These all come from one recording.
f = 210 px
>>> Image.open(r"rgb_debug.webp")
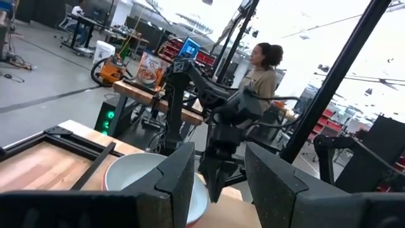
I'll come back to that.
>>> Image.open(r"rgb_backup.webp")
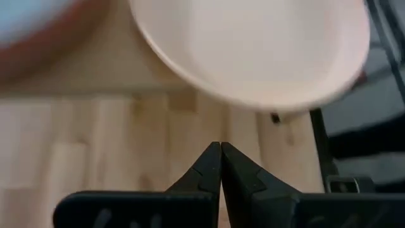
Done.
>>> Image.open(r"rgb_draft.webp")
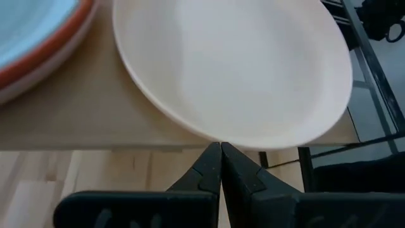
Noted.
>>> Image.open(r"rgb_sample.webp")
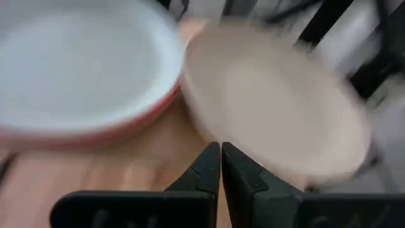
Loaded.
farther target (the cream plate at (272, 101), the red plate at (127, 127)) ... The cream plate
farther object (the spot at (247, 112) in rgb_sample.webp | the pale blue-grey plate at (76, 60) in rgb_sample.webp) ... The spot at (247, 112) in rgb_sample.webp
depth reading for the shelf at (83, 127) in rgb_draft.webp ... 0.1 m
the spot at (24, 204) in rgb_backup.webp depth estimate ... 0.2 m
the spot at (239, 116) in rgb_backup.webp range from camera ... 0.3 m
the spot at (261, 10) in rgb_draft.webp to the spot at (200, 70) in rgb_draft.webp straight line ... 0.1 m
